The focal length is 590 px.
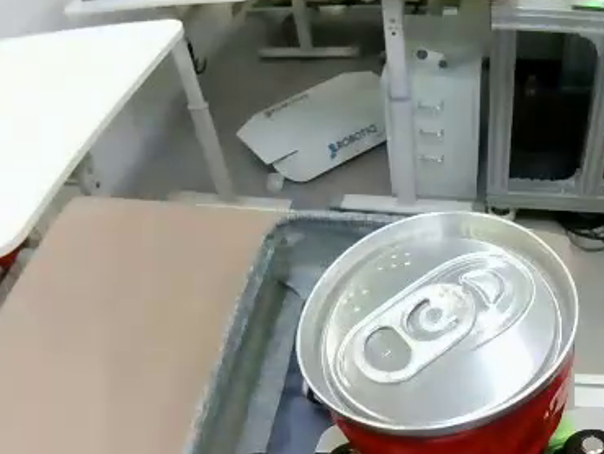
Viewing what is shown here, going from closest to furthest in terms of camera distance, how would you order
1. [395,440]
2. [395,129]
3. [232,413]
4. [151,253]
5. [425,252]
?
1. [395,440]
2. [425,252]
3. [232,413]
4. [151,253]
5. [395,129]

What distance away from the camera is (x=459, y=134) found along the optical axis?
5.220 feet

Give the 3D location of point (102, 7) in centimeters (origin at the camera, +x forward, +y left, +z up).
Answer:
(145.5, 54.3, 58.3)

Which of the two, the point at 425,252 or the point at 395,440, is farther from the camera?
the point at 425,252

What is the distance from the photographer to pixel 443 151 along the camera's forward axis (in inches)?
64.77

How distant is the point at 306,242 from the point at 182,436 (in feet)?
0.683

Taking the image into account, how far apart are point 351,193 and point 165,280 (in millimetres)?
1387

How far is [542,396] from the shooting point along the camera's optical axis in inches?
3.43

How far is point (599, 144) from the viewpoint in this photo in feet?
4.591

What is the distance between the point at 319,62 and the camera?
8.576 feet

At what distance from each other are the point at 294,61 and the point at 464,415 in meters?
2.677

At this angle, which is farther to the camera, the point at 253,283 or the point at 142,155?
the point at 142,155

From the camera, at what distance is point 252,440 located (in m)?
0.471

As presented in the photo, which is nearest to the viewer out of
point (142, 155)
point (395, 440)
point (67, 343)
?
point (395, 440)

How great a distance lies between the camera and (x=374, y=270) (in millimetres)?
111

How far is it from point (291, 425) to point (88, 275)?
294mm

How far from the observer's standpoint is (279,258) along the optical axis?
1.742 feet

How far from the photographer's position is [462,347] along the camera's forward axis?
9.4 cm

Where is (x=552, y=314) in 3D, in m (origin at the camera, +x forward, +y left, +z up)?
(0.094, -0.042, -0.015)

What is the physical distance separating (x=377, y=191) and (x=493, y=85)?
2.100 ft

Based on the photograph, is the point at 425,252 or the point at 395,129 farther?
the point at 395,129

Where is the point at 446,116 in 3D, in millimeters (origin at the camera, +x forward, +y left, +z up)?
(1567, -392, 303)

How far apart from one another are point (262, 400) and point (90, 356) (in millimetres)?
183
